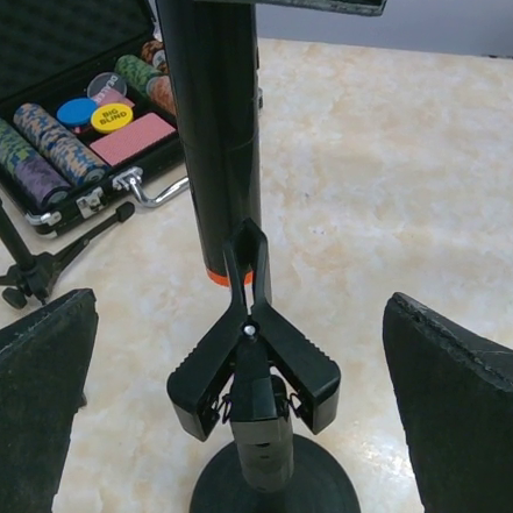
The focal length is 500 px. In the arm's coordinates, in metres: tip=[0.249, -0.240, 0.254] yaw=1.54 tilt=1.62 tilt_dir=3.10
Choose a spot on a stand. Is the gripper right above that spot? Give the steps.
Stand: at (271, 478)
Spot straight below the gripper: (239, 330)
Offset right in the image ~ 0.001 m
Offset up in the image ~ -0.011 m
Image right, in the arm's axes = (cos(yaw), sin(yaw)) = (cos(1.54), sin(1.54)) = (0.031, 1.000)
Image up, in the arm's axes = (-sin(yaw), cos(yaw)) = (-1.000, 0.031)
Move = offset right * image right + offset up * image up = 0.001 * (0.031, 1.000) + (-0.011) * (-1.000, 0.031) = (0.011, 0.001) m
New position = tip + move = (0.249, -0.240) + (0.011, 0.001) = (0.260, -0.239) m
Distance to move = sqrt(0.011**2 + 0.001**2) = 0.011 m
Lined up (within 0.02 m)? 0.011 < 0.02, so yes
